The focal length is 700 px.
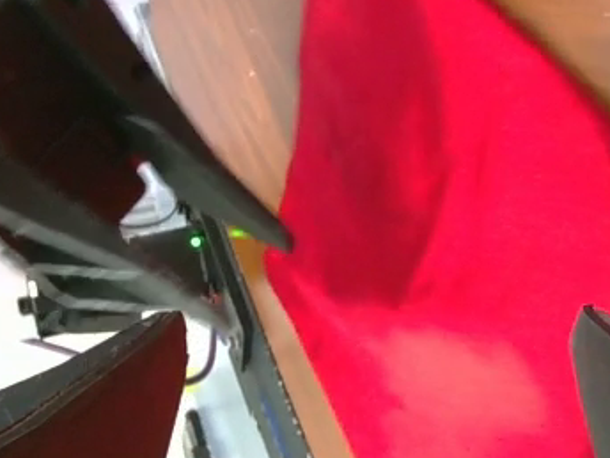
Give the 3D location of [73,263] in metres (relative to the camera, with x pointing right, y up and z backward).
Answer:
(-0.082, -0.013, -0.261)

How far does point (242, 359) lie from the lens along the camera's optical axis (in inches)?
22.46

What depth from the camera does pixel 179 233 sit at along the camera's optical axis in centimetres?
59.1

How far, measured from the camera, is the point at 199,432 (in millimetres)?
1024

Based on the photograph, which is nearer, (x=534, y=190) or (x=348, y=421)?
(x=534, y=190)

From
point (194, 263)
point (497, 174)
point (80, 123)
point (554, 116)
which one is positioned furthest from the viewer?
point (194, 263)

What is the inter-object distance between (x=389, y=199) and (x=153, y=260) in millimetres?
84

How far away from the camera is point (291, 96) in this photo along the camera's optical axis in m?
0.34

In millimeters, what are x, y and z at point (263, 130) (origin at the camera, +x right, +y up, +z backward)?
(-23, 56, -404)

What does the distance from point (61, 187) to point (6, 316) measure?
0.980 feet

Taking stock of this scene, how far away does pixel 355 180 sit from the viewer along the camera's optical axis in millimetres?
272

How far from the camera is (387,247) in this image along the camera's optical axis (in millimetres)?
258

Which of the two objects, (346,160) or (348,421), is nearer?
(346,160)

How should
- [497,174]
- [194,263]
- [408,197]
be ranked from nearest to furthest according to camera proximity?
[497,174], [408,197], [194,263]

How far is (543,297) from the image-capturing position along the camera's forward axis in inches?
6.68

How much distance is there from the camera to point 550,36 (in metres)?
0.15

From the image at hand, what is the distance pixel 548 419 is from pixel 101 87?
7.32 inches

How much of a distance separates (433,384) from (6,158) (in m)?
0.16

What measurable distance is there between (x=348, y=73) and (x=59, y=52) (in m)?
0.10

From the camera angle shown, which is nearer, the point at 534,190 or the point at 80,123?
the point at 534,190

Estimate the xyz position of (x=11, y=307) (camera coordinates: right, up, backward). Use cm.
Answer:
(-21.2, -5.8, -53.3)

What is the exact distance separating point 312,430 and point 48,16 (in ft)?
1.00

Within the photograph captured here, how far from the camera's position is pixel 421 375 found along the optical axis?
24.7 centimetres
